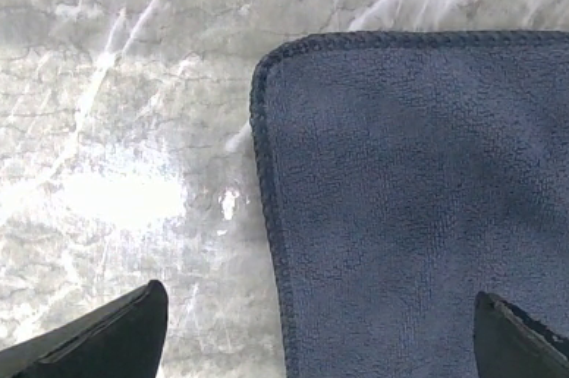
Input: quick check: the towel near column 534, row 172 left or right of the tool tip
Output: right
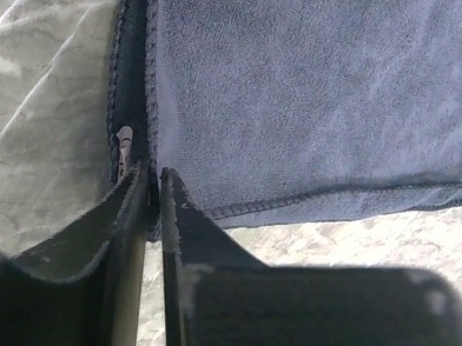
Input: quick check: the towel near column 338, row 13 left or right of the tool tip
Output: right
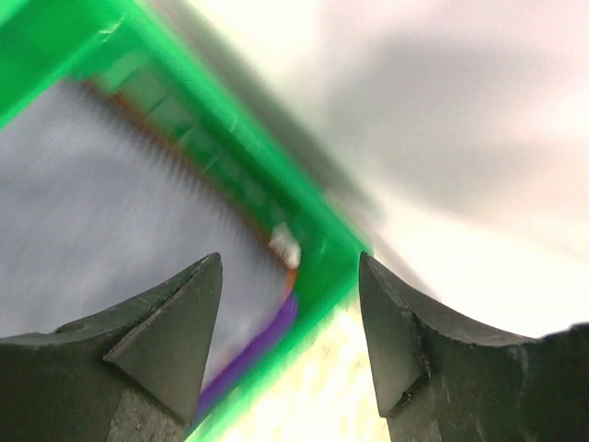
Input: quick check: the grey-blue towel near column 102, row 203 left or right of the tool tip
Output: left
